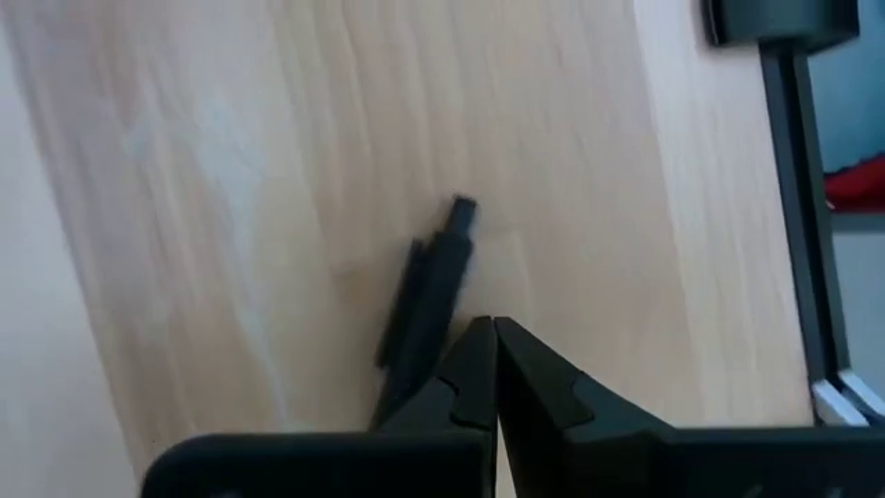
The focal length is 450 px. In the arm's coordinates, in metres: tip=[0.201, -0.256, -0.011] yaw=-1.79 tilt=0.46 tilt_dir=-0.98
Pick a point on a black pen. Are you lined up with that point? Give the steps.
Black pen: at (421, 299)
Where the gripper would land: (487, 331)
Gap right in the picture ≈ -0.021 m
Gap up in the picture ≈ 0.010 m
Picture right, in the arm's axes = (cos(yaw), sin(yaw)) = (cos(-1.79), sin(-1.79)) = (-0.217, -0.976)
Picture up, in the arm's axes = (-sin(yaw), cos(yaw)) = (0.976, -0.217)
Move = gap right × picture right + gap up × picture up = -0.021 × (-0.217, -0.976) + 0.010 × (0.976, -0.217) = (0.014, 0.018) m
New position = tip + move = (0.201, -0.256) + (0.014, 0.018) = (0.215, -0.238) m
Length of the move = √(0.014² + 0.018²) = 0.023 m
Lined up (within 0.02 m)? 0.023 ≥ 0.02, so no
